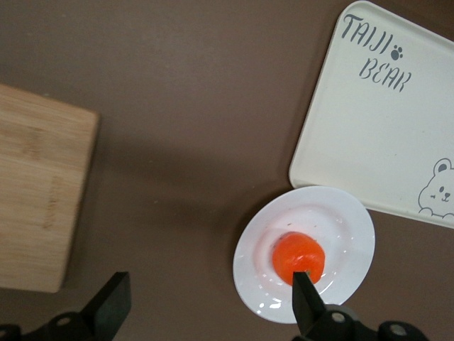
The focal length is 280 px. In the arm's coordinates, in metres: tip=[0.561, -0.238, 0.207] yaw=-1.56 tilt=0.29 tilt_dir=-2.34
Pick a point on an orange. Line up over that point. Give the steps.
Orange: pixel (296, 253)
Where the gripper would land: (187, 176)
Offset right in the image ~ 0.140 m
Offset up in the image ~ -0.110 m
Image right, in the arm's axes = (cos(yaw), sin(yaw)) = (cos(-1.56), sin(-1.56)) = (0.011, -1.000)
Image up, in the arm's axes = (-sin(yaw), cos(yaw)) = (1.000, 0.011)
Move = offset right * image right + offset up * image up = 0.140 * (0.011, -1.000) + (-0.110) * (1.000, 0.011) = (-0.108, -0.141) m
Goal = tip + move = (0.561, -0.238) + (-0.108, -0.141) = (0.453, -0.379) m
Length of the move = sqrt((-0.108)**2 + (-0.141)**2) = 0.178 m
Lined up before the move (within 0.02 m)? 0.178 >= 0.02, so no
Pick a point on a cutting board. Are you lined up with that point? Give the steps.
Cutting board: pixel (47, 135)
Where the gripper would land: (187, 176)
Offset right in the image ~ -0.151 m
Offset up in the image ~ 0.066 m
Image right, in the arm's axes = (cos(yaw), sin(yaw)) = (cos(-1.56), sin(-1.56)) = (0.011, -1.000)
Image up, in the arm's axes = (-sin(yaw), cos(yaw)) = (1.000, 0.011)
Move = offset right * image right + offset up * image up = -0.151 * (0.011, -1.000) + 0.066 * (1.000, 0.011) = (0.064, 0.152) m
Goal = tip + move = (0.561, -0.238) + (0.064, 0.152) = (0.625, -0.086) m
Length of the move = sqrt(0.064**2 + 0.152**2) = 0.165 m
Lined up (within 0.02 m)? 0.165 >= 0.02, so no
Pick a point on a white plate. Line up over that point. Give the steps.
White plate: pixel (325, 213)
Where the gripper would land: (187, 176)
Offset right in the image ~ 0.202 m
Offset up in the image ~ -0.073 m
Image right, in the arm's axes = (cos(yaw), sin(yaw)) = (cos(-1.56), sin(-1.56)) = (0.011, -1.000)
Image up, in the arm's axes = (-sin(yaw), cos(yaw)) = (1.000, 0.011)
Move = offset right * image right + offset up * image up = 0.202 * (0.011, -1.000) + (-0.073) * (1.000, 0.011) = (-0.071, -0.203) m
Goal = tip + move = (0.561, -0.238) + (-0.071, -0.203) = (0.490, -0.441) m
Length of the move = sqrt((-0.071)**2 + (-0.203)**2) = 0.215 m
Lined up before the move (within 0.02 m)? 0.215 >= 0.02, so no
